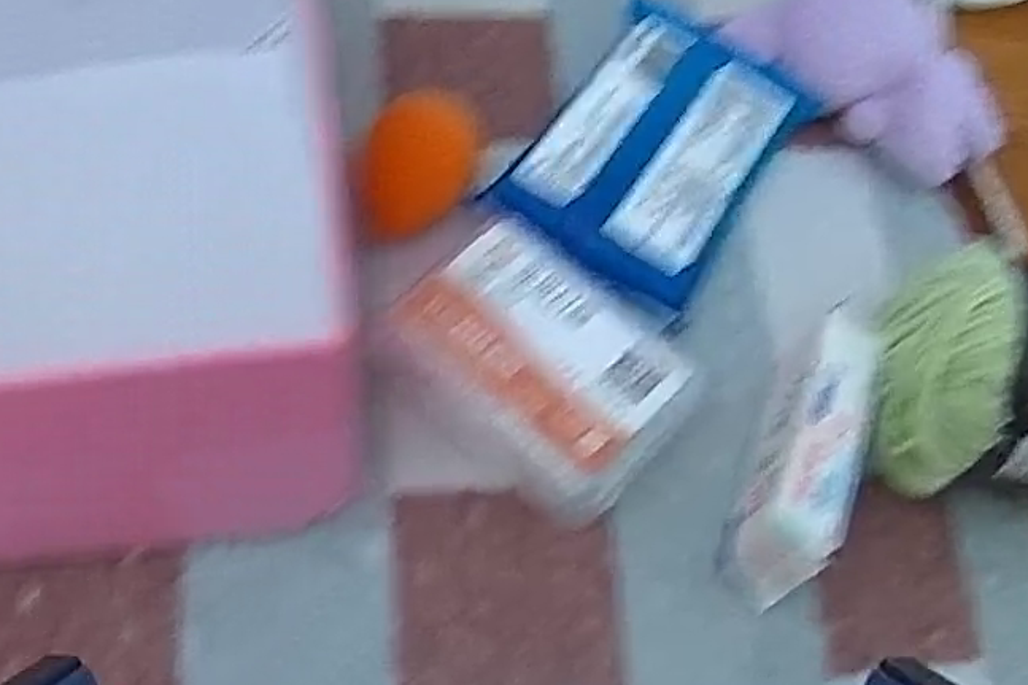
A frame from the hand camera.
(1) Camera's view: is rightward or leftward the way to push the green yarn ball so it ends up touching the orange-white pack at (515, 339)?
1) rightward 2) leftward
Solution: 2)
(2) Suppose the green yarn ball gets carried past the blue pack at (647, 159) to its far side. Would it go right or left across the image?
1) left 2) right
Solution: 1)
